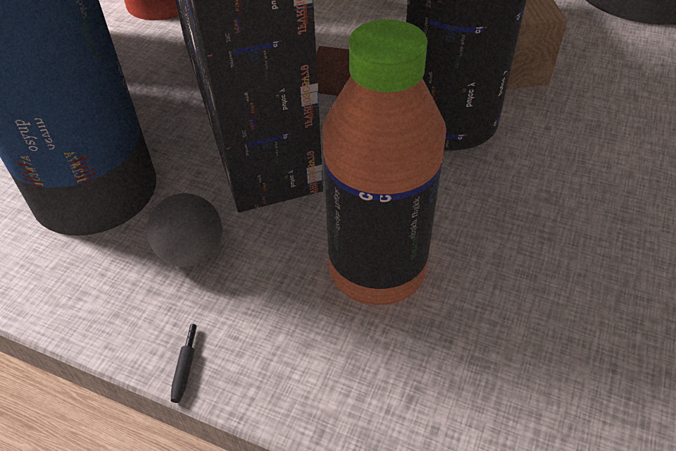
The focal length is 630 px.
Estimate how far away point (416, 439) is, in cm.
28.4
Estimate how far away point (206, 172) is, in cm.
40.0
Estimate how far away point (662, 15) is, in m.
0.490
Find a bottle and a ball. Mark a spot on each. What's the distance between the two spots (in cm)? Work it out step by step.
Bottle: at (382, 165), depth ~ 25.7 cm
Ball: at (184, 230), depth ~ 32.2 cm
Difference in the image plane ~ 10.0 cm
Depth difference = 32.2 - 25.7 = 6.5 cm
Straight-line distance = sqrt(difference in the image plane**2 + depth difference**2) = sqrt(10.0**2 + 6.5**2) = 11.9 cm
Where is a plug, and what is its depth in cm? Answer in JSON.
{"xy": [183, 367], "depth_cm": 30.3}
